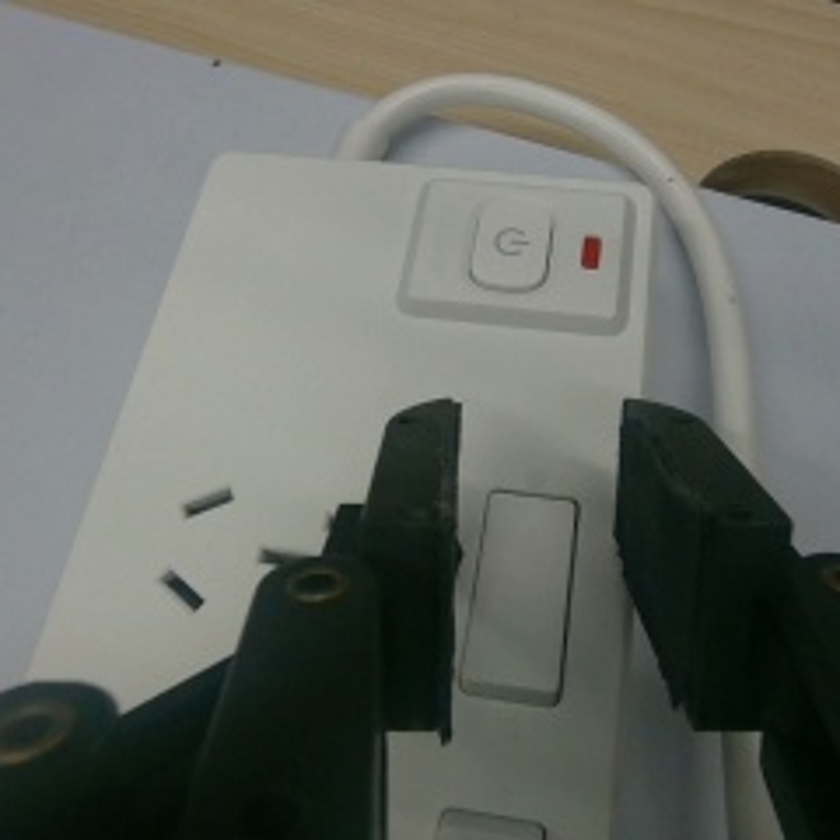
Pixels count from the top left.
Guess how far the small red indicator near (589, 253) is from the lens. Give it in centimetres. 12.9 centimetres.
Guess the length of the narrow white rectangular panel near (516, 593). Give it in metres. 0.029 metres.
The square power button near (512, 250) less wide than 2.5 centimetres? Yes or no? Yes.
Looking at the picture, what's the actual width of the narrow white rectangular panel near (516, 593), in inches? 0.5 inches.
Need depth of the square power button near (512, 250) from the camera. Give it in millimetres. 130 millimetres.
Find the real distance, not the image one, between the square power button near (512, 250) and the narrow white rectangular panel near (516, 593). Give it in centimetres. 5.8 centimetres.
